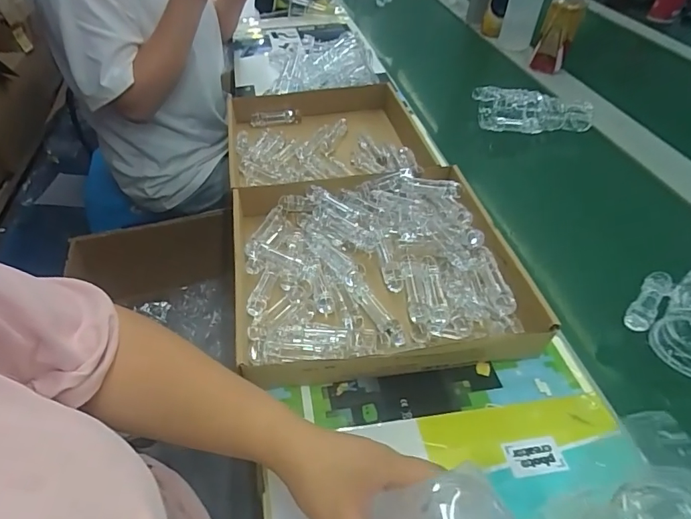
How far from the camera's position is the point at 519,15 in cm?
101.3

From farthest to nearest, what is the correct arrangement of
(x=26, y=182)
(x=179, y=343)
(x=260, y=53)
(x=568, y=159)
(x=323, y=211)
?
(x=26, y=182) → (x=260, y=53) → (x=568, y=159) → (x=323, y=211) → (x=179, y=343)

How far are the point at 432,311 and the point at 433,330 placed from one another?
2.3 centimetres

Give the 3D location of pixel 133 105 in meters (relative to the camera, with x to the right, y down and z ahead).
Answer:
(-0.370, -0.268, 0.699)

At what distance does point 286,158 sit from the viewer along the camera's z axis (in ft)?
2.341

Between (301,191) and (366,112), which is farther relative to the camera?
(366,112)

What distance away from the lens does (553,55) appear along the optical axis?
3.087 ft

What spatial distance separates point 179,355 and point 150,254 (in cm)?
55.6

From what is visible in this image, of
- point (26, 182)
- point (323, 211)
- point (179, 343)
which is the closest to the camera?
point (179, 343)

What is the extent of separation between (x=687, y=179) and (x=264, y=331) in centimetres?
72.0

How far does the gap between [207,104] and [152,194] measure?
23.4 cm

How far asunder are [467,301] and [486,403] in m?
0.103

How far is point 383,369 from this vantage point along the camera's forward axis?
45.8cm

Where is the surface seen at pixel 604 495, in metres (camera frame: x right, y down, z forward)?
(0.210, 0.193, 0.418)

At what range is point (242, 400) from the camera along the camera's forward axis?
357 mm

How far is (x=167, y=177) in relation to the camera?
898mm

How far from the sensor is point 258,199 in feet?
1.973

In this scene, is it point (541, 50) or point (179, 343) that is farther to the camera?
point (541, 50)

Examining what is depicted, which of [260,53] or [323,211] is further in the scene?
[260,53]

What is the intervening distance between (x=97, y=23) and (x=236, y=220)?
16.28 inches

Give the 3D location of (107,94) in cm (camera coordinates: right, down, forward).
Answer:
(-39.3, -27.2, 65.5)

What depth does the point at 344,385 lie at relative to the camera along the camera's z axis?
46.8 cm

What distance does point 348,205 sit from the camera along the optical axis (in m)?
0.595
